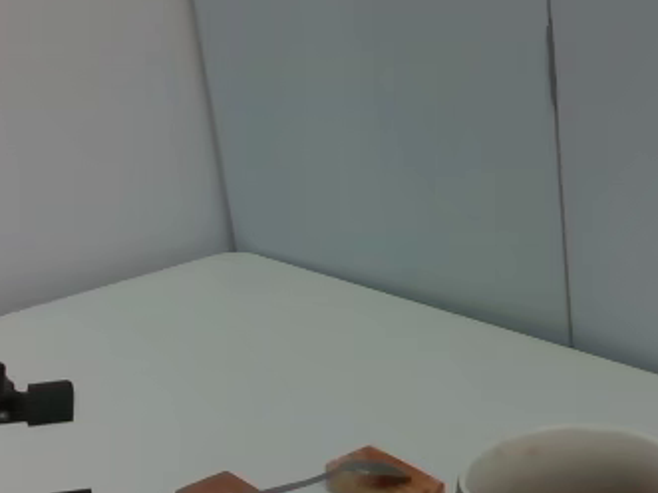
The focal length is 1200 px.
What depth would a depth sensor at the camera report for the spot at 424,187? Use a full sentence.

By my estimate, the spot at 424,187 is 0.85 m from the camera.

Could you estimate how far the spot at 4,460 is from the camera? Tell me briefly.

The camera depth at the spot at 4,460 is 0.70 m.

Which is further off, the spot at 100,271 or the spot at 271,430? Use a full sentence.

Between the spot at 100,271 and the spot at 271,430, the one lying at greater depth is the spot at 100,271.

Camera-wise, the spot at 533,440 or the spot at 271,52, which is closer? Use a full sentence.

Between the spot at 533,440 and the spot at 271,52, the one that comes first in depth is the spot at 533,440.

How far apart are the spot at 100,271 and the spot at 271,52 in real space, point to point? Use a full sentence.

The direct distance between the spot at 100,271 and the spot at 271,52 works out to 0.24 m.

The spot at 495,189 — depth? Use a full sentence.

Along the camera's viewing axis, the spot at 495,189 is 0.78 m out.

